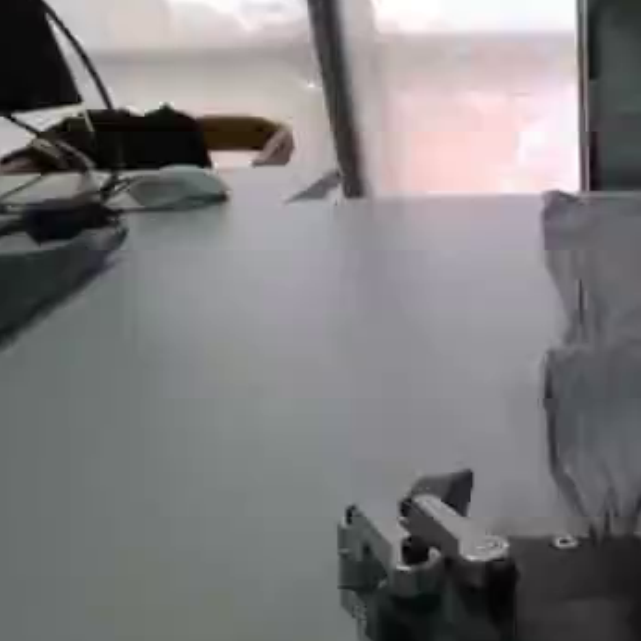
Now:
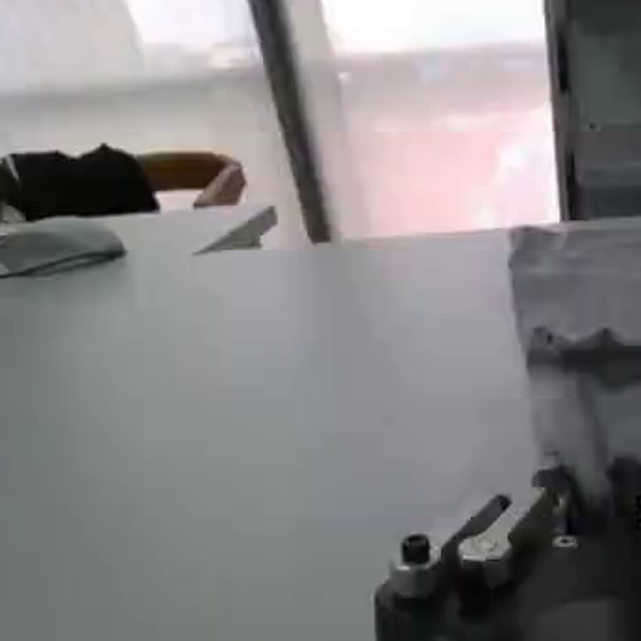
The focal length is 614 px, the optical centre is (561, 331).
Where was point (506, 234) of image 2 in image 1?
[540, 196]
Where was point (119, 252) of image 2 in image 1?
[224, 196]
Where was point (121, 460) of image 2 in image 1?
[281, 327]
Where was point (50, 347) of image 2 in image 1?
[198, 260]
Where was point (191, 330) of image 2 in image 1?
[302, 254]
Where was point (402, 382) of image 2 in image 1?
[468, 291]
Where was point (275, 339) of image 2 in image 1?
[368, 262]
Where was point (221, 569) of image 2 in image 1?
[368, 380]
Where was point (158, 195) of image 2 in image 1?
[211, 153]
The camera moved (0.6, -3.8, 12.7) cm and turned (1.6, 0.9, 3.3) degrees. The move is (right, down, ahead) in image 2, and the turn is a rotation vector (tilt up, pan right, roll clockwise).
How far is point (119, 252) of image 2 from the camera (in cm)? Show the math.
Same point in image 1: (224, 196)
Lens distortion: small
Corrected for the turn = (224, 196) rotated by (-1.6, -0.9, -3.3) degrees = (206, 233)
Parallax in x = 206 - 119 = 87 px
Pixels from centre = 206 - 561 = -355 px
Depth = (focal length * move right - pixels from centre * move ahead) / parallax = (614 * 0.6 - (-355) * 12.7) / 87 = (368.4 - (-4508.5)) / 87 = 4876.9 / 87 = 56.1 cm
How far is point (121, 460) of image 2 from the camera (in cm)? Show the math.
Same point in image 1: (281, 327)
Lens distortion: small
Corrected for the turn = (281, 327) rotated by (-1.6, -0.9, -3.3) degrees = (270, 361)
Parallax in x = 270 - 121 = 149 px
Pixels from centre = 270 - 561 = -291 px
Depth = (focal length * move right - pixels from centre * move ahead) / parallax = (614 * 0.6 - (-291) * 12.7) / 149 = (368.4 - (-3695.7)) / 149 = 4064.1 / 149 = 27.3 cm
